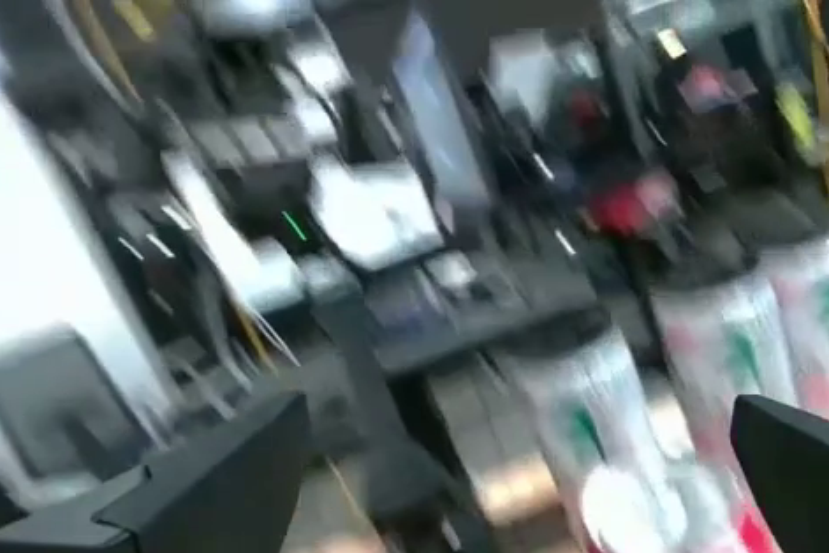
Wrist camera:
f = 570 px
Aligning the claw with the red can near [678, 545] in the end effector's frame takes 6 centimeters to the right and 9 centimeters down.
Counting only the direction the gripper points, the red can near [678, 545] is ahead of the jaw tips by 6 centimeters.
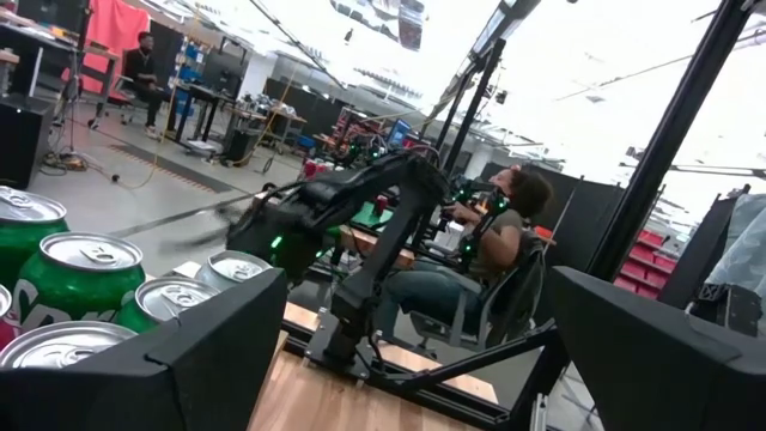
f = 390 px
Counting only the direction the gripper points, the green can near [32, 214] is ahead of the jaw tips by 15 centimeters.
